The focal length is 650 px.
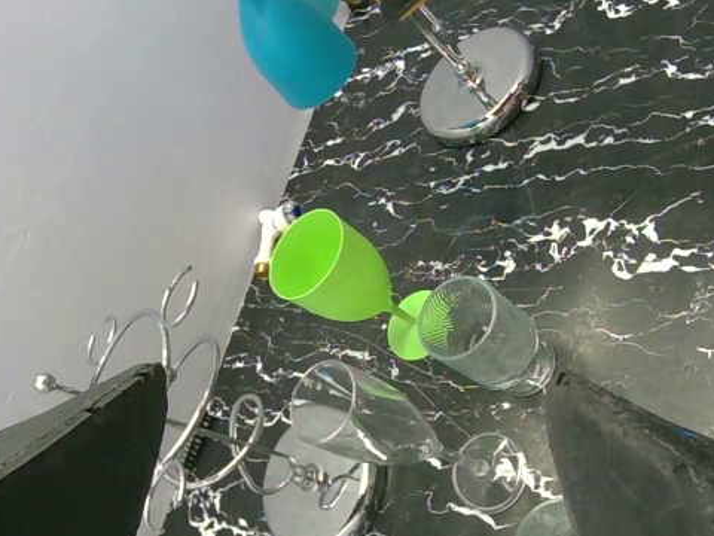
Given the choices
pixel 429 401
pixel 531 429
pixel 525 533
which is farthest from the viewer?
pixel 429 401

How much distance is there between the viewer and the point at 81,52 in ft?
2.343

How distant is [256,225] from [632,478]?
808 millimetres

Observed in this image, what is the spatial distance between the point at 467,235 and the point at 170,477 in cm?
45.8

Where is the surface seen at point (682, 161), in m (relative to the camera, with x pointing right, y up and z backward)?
(0.272, 0.089, -0.537)

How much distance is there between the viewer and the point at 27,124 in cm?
67.4

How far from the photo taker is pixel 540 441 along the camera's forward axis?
51.0 centimetres

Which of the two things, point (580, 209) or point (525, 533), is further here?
point (580, 209)

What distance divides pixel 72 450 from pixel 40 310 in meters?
0.646

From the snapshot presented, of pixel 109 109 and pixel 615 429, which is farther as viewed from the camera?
pixel 109 109

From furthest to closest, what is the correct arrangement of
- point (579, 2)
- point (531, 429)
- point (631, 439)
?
point (579, 2)
point (531, 429)
point (631, 439)

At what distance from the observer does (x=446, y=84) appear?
2.440ft

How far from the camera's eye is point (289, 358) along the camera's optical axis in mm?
750

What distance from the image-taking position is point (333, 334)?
0.719m

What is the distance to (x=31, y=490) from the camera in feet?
0.294

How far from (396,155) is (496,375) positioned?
1.215 feet

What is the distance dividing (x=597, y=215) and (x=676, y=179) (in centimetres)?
6.8

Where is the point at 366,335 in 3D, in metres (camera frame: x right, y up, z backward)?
(0.011, -0.073, -0.685)

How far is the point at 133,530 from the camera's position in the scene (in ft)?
0.427

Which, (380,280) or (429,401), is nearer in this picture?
(380,280)

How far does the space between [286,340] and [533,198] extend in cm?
32.9

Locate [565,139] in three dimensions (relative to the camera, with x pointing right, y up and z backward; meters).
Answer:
(0.203, 0.124, -0.627)

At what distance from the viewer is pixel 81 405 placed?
4.49 inches
